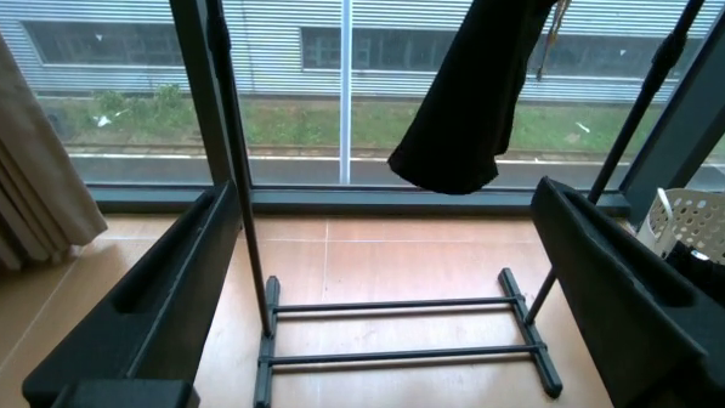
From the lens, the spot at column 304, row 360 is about 1.05 m away.
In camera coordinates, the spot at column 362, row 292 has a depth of 1.28 m.
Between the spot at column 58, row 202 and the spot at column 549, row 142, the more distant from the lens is the spot at column 549, row 142.
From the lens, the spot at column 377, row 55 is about 1.29 m away.
